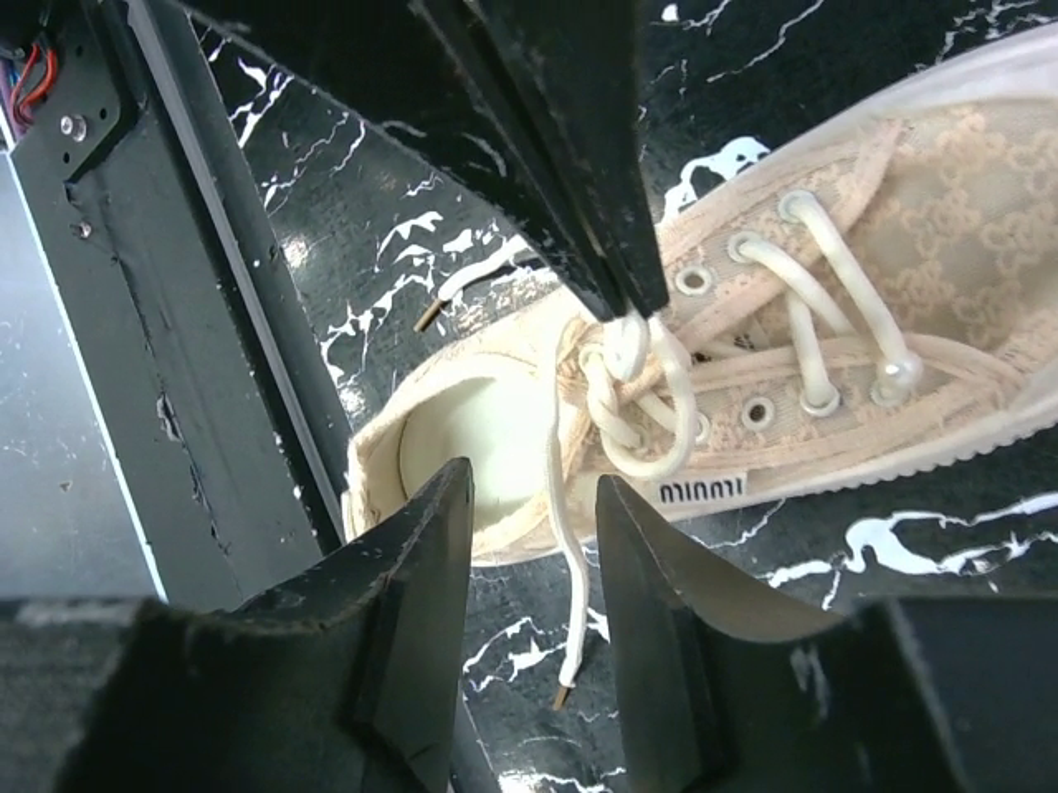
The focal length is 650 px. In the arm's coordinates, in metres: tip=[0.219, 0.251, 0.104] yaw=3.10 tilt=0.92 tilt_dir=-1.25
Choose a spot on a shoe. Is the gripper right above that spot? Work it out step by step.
Shoe: pixel (853, 334)
Spot straight below the gripper: (565, 475)
Error right in the image ≈ 0.069 m
Error up in the image ≈ 0.035 m
Image right, in the arm's axes = (cos(yaw), sin(yaw)) = (cos(3.10), sin(3.10)) = (-0.999, 0.042)
Image up, in the arm's axes = (-sin(yaw), cos(yaw)) = (-0.042, -0.999)
Move = error right × image right + error up × image up = 0.069 × (-0.999, 0.042) + 0.035 × (-0.042, -0.999) = (-0.070, -0.032) m
Goal = tip + move = (0.219, 0.251) + (-0.070, -0.032) = (0.149, 0.219) m
Distance to move = √((-0.070)² + (-0.032)²) = 0.077 m
Lined up (within 0.02 m)? 0.077 ≥ 0.02, so no
